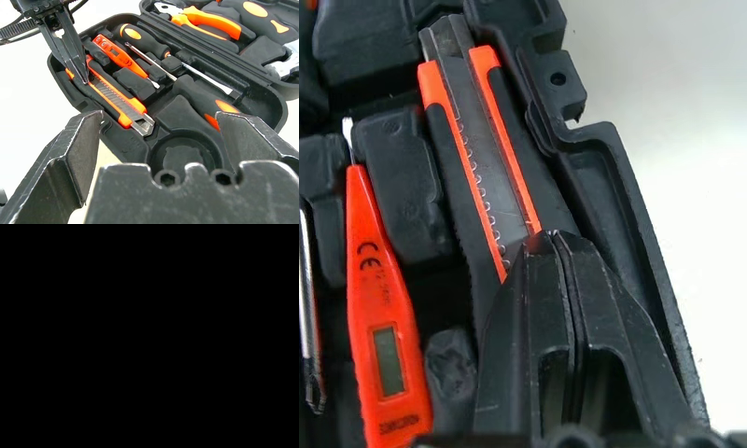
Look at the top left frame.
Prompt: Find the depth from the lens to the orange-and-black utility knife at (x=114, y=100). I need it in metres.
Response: approximately 0.190 metres

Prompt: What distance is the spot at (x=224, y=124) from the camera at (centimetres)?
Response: approximately 9.4 centimetres

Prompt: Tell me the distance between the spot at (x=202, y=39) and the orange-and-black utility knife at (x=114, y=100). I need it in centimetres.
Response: approximately 12.4 centimetres

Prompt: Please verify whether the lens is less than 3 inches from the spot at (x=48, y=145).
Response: yes

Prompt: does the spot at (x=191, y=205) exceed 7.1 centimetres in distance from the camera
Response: no

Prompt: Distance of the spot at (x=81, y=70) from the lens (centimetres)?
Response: approximately 20.1 centimetres

